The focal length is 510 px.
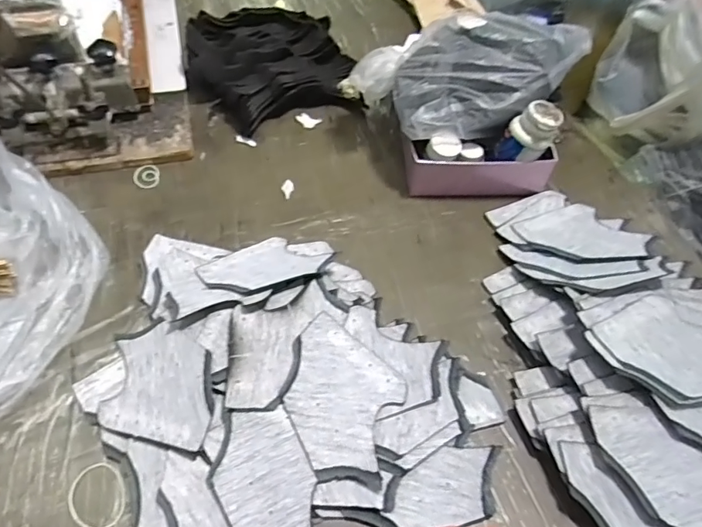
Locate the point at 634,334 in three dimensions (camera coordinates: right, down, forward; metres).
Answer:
(0.255, 0.064, 0.491)

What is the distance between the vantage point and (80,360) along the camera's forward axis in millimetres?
477

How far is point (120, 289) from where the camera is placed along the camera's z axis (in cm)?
53.3

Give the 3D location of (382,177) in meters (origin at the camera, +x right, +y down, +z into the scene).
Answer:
(0.040, -0.114, 0.678)

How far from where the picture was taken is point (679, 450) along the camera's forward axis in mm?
450

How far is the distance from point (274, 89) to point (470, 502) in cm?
56.0

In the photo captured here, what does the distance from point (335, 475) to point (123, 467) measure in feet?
0.586

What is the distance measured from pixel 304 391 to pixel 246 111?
40.9 centimetres

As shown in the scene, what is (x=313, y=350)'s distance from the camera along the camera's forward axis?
46.7 centimetres

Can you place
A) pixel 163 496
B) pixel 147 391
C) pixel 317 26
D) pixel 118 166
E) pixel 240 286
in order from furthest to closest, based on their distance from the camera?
pixel 317 26 → pixel 118 166 → pixel 240 286 → pixel 147 391 → pixel 163 496

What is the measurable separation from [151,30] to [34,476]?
27.23 inches

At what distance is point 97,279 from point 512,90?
0.494m

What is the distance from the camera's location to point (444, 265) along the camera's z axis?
59.2 centimetres

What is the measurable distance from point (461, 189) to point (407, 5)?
0.474 metres

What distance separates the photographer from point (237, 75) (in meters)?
0.733

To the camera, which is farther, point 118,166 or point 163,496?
point 118,166

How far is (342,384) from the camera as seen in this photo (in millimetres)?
457

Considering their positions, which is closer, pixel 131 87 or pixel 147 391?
pixel 147 391

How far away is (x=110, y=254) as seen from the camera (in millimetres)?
563

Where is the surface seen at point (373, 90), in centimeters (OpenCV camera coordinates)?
(2.6, -21.2, 62.7)

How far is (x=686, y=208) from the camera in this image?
0.625m

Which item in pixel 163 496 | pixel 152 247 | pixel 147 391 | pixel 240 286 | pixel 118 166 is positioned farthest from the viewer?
pixel 118 166

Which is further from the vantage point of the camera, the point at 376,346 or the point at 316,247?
the point at 316,247
